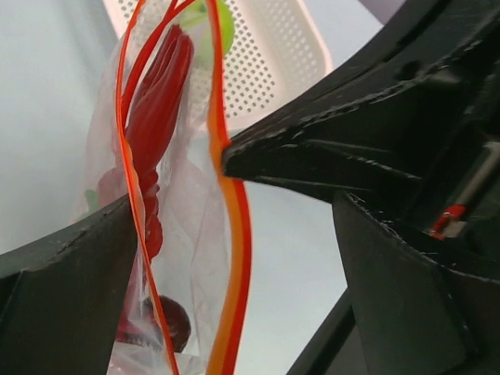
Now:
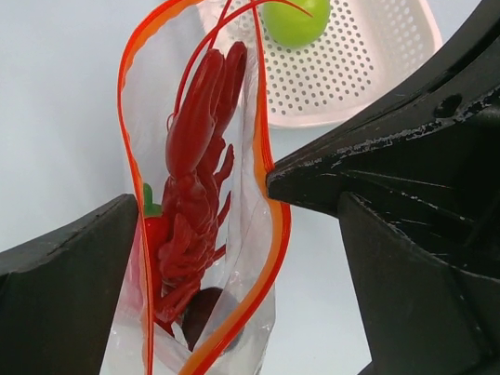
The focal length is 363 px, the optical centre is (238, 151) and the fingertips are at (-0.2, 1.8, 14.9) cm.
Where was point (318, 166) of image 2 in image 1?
[281, 136]
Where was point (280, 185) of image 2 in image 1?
[239, 161]
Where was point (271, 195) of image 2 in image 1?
[228, 173]
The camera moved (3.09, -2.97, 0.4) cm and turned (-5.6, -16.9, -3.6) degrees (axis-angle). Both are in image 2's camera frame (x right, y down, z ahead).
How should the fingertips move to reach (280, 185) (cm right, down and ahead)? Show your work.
Same point in image 1: (239, 161)
Lens distortion: small
Corrected for the turn = (239, 161) rotated by (5.6, 16.9, 3.6) degrees = (350, 128)
Parallax in x = 350 - 280 = 70 px
Pixels from centre = 350 - 238 = 112 px
Depth = (focal length * move right - pixels from centre * move ahead) / parallax = (363 * 3.09 - 112 * 0.4) / 70 = (1121.67 - 44.8) / 70 = 1076.87 / 70 = 15.4 cm
Right of the camera = (x - centre x) * depth / focal length = (280 - 238) * 15.4 / 363 = 1.8 cm
Down from the camera = (y - centre y) * depth / focal length = (185 - 151) * 15.4 / 363 = 1.4 cm
Offset = (right, down, depth) - fingertips = (1.8, 1.4, 15.4) - (-0.2, 1.8, 14.9) = (2.0, -0.4, 0.5) cm
Between the fingers? maybe
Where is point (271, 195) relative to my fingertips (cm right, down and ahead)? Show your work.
Same point in image 1: (228, 173)
Lens distortion: small
Corrected for the turn = (228, 173) rotated by (5.6, 16.9, 3.6) degrees = (337, 140)
Parallax in x = 337 - 271 = 66 px
Pixels from centre = 337 - 238 = 99 px
Depth = (focal length * move right - pixels from centre * move ahead) / parallax = (363 * 3.09 - 99 * 0.4) / 66 = (1121.67 - 39.6) / 66 = 1082.07 / 66 = 16.4 cm
Right of the camera = (x - centre x) * depth / focal length = (271 - 238) * 16.4 / 363 = 1.5 cm
Down from the camera = (y - centre y) * depth / focal length = (195 - 151) * 16.4 / 363 = 2.0 cm
Offset = (right, down, depth) - fingertips = (1.5, 2.0, 16.4) - (-0.2, 1.8, 14.9) = (1.7, 0.2, 1.5) cm
Between the fingers? maybe
